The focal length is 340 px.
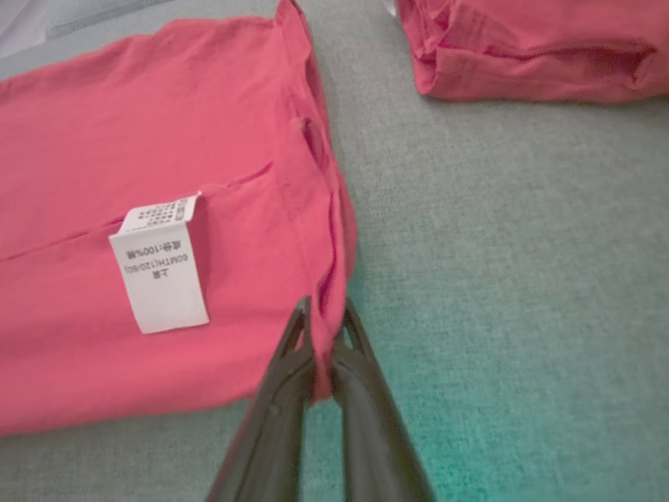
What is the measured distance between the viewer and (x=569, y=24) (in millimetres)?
149

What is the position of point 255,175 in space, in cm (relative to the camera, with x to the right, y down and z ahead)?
(-3.4, -3.2, 14.9)

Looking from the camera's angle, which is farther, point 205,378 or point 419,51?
point 419,51

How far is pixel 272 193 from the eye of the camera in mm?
138

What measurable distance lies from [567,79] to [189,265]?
17.5cm

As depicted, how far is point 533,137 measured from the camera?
15.4 centimetres

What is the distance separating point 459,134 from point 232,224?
0.107 metres

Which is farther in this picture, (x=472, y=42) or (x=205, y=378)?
(x=472, y=42)

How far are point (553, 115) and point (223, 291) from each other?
161 millimetres

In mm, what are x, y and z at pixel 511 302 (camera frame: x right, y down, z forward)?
(61, 18, 120)

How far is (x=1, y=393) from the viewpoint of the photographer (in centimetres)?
11.2

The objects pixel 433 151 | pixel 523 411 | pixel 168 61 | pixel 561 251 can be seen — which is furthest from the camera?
pixel 168 61

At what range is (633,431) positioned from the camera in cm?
9.8

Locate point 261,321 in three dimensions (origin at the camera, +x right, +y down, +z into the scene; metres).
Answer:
(-0.024, 0.024, 0.113)

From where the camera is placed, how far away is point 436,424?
104 mm

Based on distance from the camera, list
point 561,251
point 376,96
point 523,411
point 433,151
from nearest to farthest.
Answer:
point 523,411
point 561,251
point 433,151
point 376,96

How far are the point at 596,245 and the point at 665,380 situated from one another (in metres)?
0.049

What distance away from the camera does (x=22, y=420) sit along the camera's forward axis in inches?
4.25

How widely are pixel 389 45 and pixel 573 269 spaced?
0.153m

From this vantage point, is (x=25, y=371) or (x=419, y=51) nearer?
(x=25, y=371)

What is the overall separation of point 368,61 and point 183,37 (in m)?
0.113

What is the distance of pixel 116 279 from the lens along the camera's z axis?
0.416 ft

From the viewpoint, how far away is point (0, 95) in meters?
0.209
